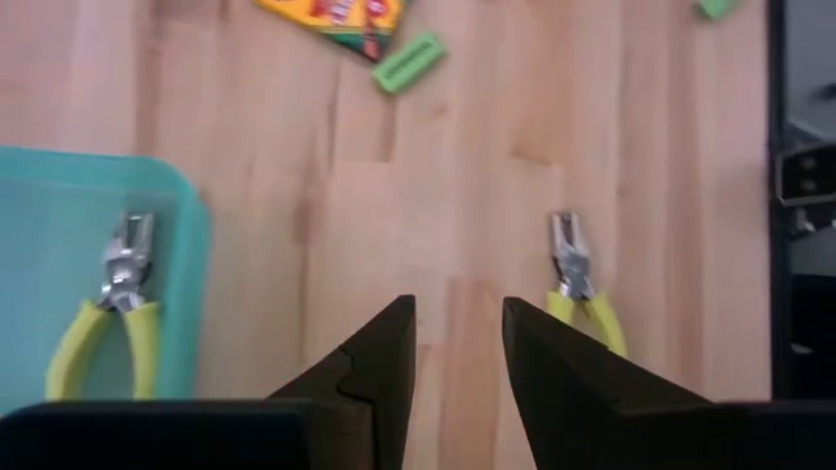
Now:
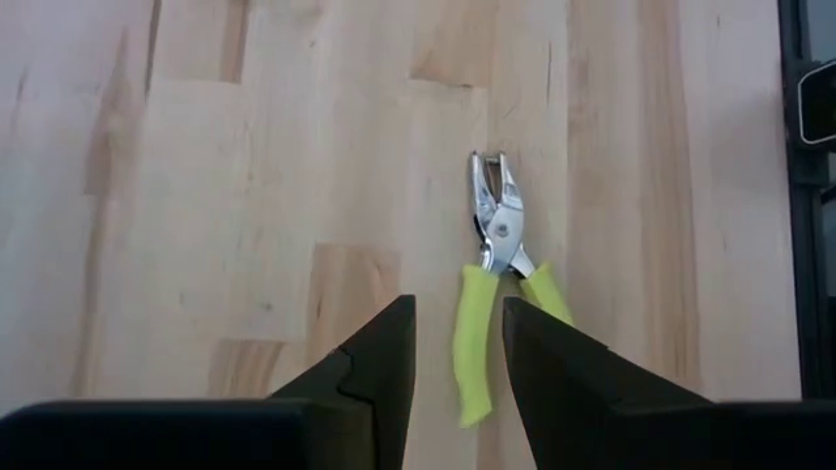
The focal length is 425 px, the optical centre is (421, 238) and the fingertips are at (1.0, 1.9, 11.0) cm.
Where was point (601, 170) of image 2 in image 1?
[639, 220]
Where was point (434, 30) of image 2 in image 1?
[524, 119]
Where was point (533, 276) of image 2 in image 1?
[595, 300]
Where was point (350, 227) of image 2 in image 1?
[471, 266]
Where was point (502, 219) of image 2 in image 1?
[574, 261]
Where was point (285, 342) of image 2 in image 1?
[430, 351]
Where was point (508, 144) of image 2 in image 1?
[577, 205]
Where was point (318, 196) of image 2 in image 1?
[449, 244]
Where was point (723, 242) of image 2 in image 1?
[721, 271]
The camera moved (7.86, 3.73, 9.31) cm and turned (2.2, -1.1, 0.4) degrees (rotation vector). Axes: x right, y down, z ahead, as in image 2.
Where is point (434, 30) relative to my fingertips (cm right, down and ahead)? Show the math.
In image 1: (524, 119)
Lens distortion: small
Without the rotation = (524, 119) rotated by (-2.2, 1.1, -0.4) degrees = (531, 135)
Parallax in y = 135 − 30 = 105 px
Pixels from centre = 135 − 238 = -103 px
Depth = (focal length × move down − pixels from centre × move ahead) / parallax = (425 × 3.73 − (-103) × 9.31) / 105 = (1585.25 − (-958.93)) / 105 = 2544.18 / 105 = 24.2 cm
Right of the camera = (x − centre x) × depth / focal length = (434 − 421) × 24.2 / 425 = 0.7 cm
Down from the camera = (y − centre y) × depth / focal length = (30 − 238) × 24.2 / 425 = -11.8 cm
From the fingertips = (right, down, depth) − fingertips = (0.7, -11.8, 24.2) − (1.0, 1.9, 11.0) = (-0.3, -13.7, 13.2) cm
Between the fingers? no
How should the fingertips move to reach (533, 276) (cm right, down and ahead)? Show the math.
In image 1: (595, 300)
Lens distortion: small
Without the rotation = (595, 300) rotated by (-2.2, 1.1, -0.4) degrees = (606, 316)
Parallax in x = 606 − 533 = 73 px
Pixels from centre = 606 − 421 = 185 px
Depth = (focal length × move right − pixels from centre × move ahead) / parallax = (425 × 7.86 − 185 × 9.31) / 73 = (3340.5 − 1722.35) / 73 = 1618.15 / 73 = 22.2 cm
Right of the camera = (x − centre x) × depth / focal length = (533 − 421) × 22.2 / 425 = 5.9 cm
Down from the camera = (y − centre y) × depth / focal length = (276 − 238) × 22.2 / 425 = 2.0 cm
From the fingertips = (right, down, depth) − fingertips = (5.9, 2.0, 22.2) − (1.0, 1.9, 11.0) = (4.9, 0.1, 11.2) cm
Between the fingers? no
